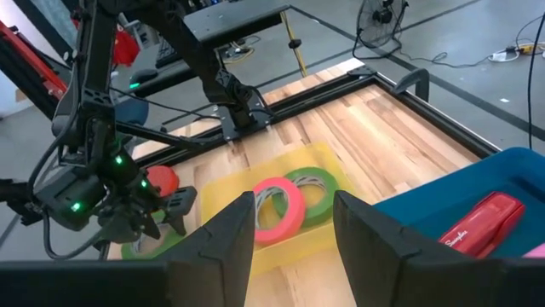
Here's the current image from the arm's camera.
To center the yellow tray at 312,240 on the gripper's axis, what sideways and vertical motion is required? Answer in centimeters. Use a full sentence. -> The in-plane displacement from the gripper axis to the yellow tray at 312,240 amounts to 5.3 cm right and 20.6 cm down.
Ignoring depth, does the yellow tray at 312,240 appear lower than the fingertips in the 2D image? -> Yes.
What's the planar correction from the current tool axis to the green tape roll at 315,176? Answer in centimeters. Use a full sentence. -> The in-plane displacement from the gripper axis to the green tape roll at 315,176 amounts to 7.5 cm right and 16.6 cm down.
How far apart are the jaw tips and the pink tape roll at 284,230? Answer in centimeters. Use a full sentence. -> Right now, the pink tape roll at 284,230 is 34.1 cm from the gripper tips.
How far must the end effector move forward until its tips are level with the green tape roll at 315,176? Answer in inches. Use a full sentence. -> Only counting the approach direction, the green tape roll at 315,176 is forward of the fingertip plane by 15.1 in.
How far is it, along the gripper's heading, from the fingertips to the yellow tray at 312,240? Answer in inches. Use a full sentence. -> The along-axis distance from the fingertips to the yellow tray at 312,240 works out to 9.6 in.
